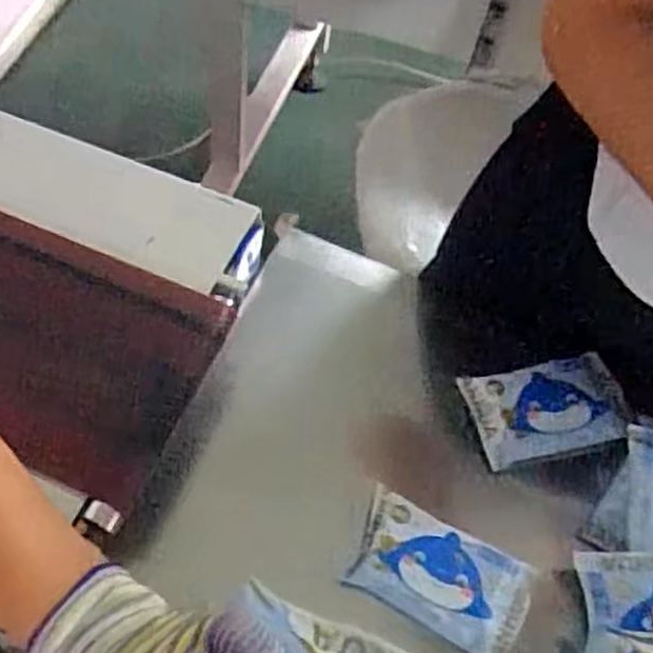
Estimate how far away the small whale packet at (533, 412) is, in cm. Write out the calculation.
Endpoints: (474, 425), (622, 393)
Real size ≈ 13.6 cm
Size in pixels = √((622 - 474)² + (425 - 393)²) = 151 px
Focal length ≈ 800 px
Distance = focal length · real size / size in pixels = 800 · 13.6 / 151 = 72.1 cm
